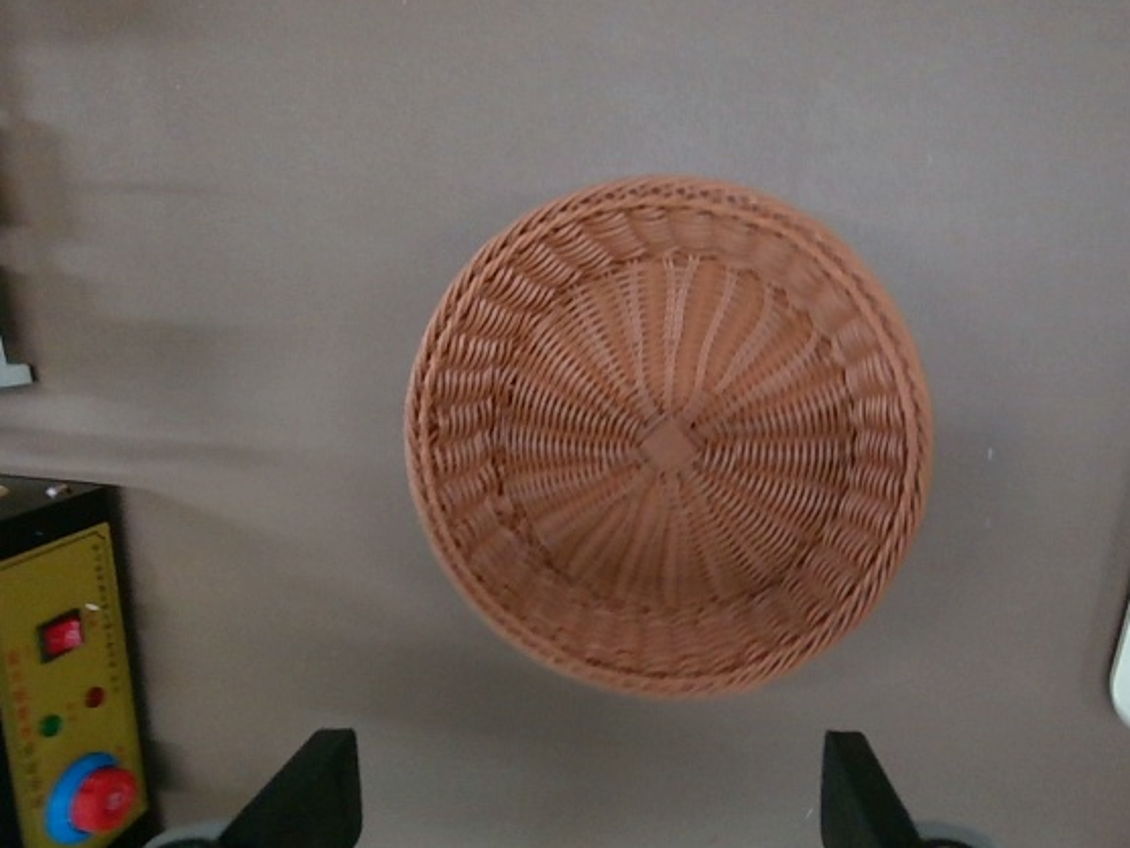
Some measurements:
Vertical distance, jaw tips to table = 337 mm.
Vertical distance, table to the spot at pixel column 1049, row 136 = 0 mm.
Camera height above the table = 480 mm.
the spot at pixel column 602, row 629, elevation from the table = 30 mm.
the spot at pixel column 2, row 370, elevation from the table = 20 mm.
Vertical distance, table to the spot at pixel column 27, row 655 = 91 mm.
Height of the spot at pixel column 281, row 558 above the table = 0 mm.
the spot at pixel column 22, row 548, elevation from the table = 80 mm.
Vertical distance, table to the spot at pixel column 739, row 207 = 52 mm.
